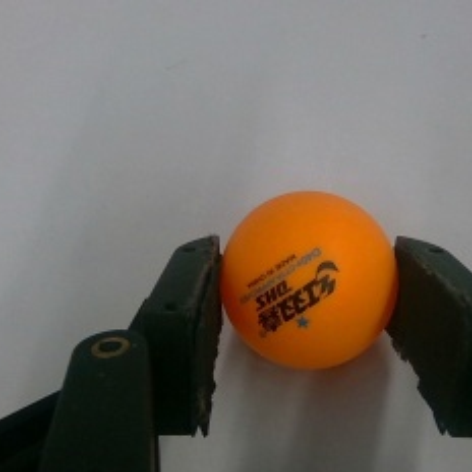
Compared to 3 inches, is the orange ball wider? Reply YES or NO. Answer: NO.
